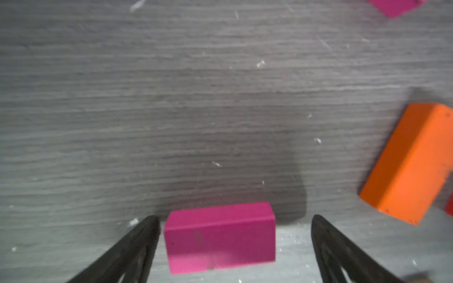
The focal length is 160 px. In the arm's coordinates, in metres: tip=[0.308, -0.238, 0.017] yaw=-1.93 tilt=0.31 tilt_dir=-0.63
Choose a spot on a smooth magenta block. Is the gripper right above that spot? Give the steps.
Smooth magenta block: pixel (219, 237)
Where the gripper would land: (230, 225)
Offset right in the image ≈ -0.007 m
Offset up in the image ≈ 0.003 m
Image right, in the arm's axes = (cos(yaw), sin(yaw)) = (cos(-1.93), sin(-1.93)) = (-0.352, -0.936)
Image up, in the arm's axes = (-sin(yaw), cos(yaw)) = (0.936, -0.352)
Move = offset right × image right + offset up × image up = -0.007 × (-0.352, -0.936) + 0.003 × (0.936, -0.352) = (0.005, 0.005) m
Goal = tip + move = (0.308, -0.238) + (0.005, 0.005) = (0.313, -0.233) m
Length of the move = √(0.005² + 0.005²) = 0.007 m
Lined up (within 0.02 m)? 0.007 < 0.02, so yes
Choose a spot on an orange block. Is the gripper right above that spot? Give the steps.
Orange block: pixel (414, 165)
Where the gripper would land: (230, 225)
Offset right in the image ≈ 0.094 m
Offset up in the image ≈ 0.036 m
Image right, in the arm's axes = (cos(yaw), sin(yaw)) = (cos(-1.93), sin(-1.93)) = (-0.352, -0.936)
Image up, in the arm's axes = (-sin(yaw), cos(yaw)) = (0.936, -0.352)
Move = offset right × image right + offset up × image up = 0.094 × (-0.352, -0.936) + 0.036 × (0.936, -0.352) = (0.001, -0.101) m
Goal = tip + move = (0.308, -0.238) + (0.001, -0.101) = (0.309, -0.339) m
Length of the move = √(0.001² + (-0.101)²) = 0.101 m
Lined up (within 0.02 m)? 0.101 ≥ 0.02, so no
